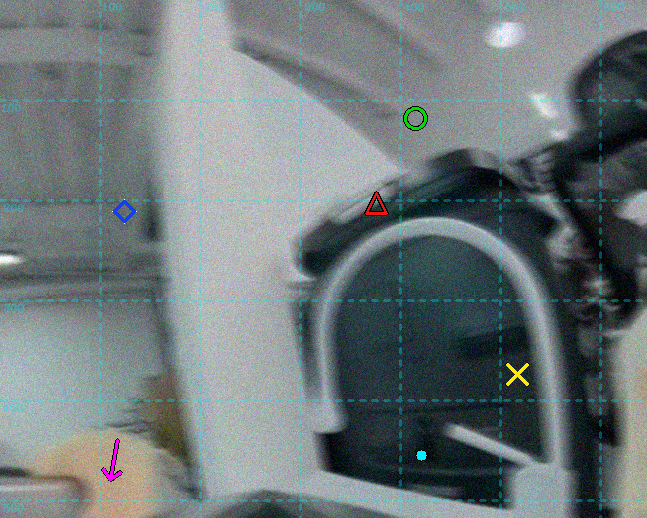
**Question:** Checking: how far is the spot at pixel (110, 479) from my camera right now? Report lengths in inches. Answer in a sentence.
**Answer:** The depth of the spot at pixel (110, 479) is 4.7 inches.

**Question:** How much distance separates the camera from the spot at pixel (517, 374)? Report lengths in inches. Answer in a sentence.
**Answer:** Looking through the camera, the spot at pixel (517, 374) is about 16.8 inches away.

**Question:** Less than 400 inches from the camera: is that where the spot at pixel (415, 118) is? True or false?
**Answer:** true

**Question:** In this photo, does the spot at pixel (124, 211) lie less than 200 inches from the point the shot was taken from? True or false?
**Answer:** true

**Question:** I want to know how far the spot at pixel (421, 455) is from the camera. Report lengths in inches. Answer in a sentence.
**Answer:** Seen from the camera, the spot at pixel (421, 455) lies at a depth of 18.8 inches.

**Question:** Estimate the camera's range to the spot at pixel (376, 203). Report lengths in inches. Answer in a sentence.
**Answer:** In camera coordinates, the spot at pixel (376, 203) has a depth of 22.7 inches.

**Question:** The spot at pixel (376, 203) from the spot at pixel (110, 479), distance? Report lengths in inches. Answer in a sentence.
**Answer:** Going straight from the spot at pixel (376, 203) to the spot at pixel (110, 479) covers 22.0 inches.

